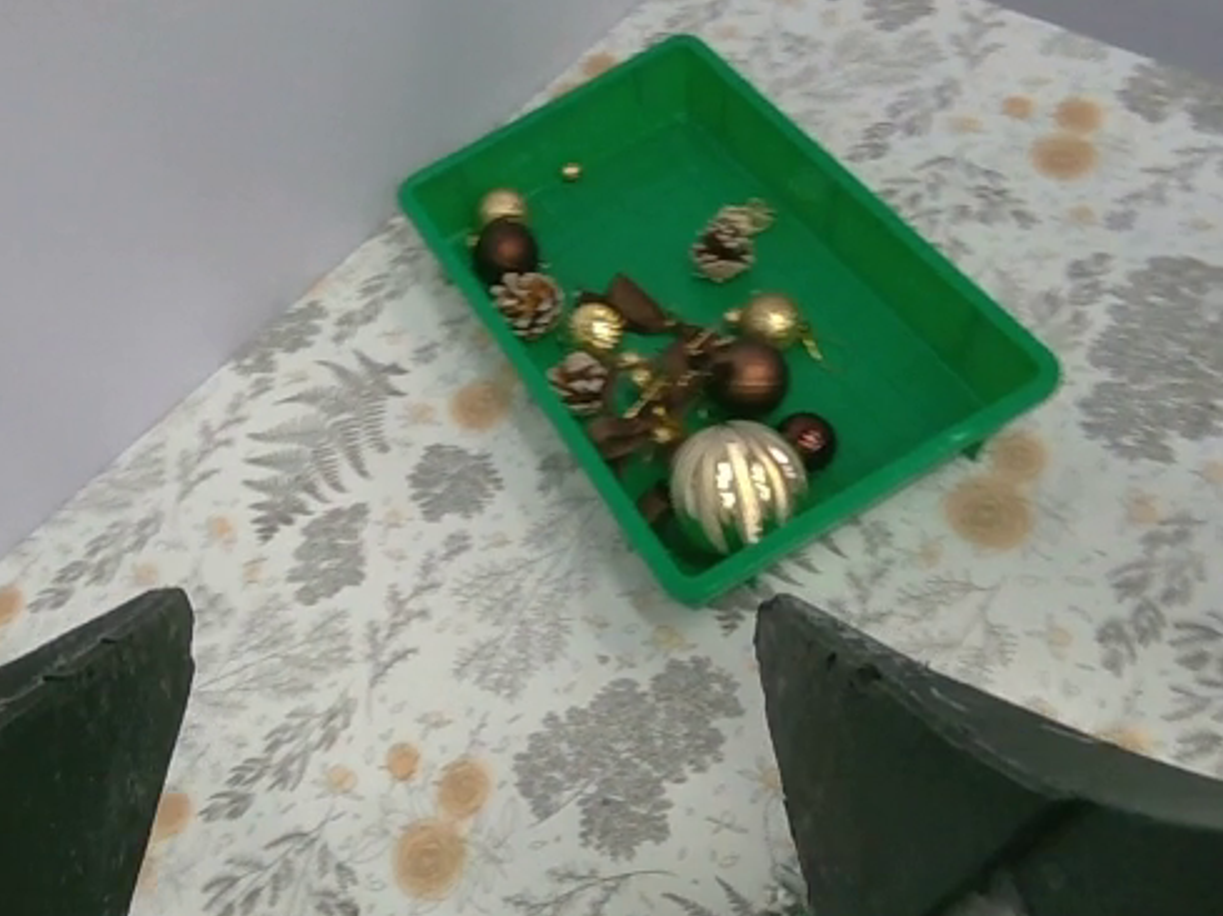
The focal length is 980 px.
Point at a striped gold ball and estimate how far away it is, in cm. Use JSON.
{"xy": [739, 481], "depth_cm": 51.4}
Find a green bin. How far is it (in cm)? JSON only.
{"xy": [979, 349], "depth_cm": 55.8}
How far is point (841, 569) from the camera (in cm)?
55.2
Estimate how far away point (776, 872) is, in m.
0.486
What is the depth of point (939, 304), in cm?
57.4
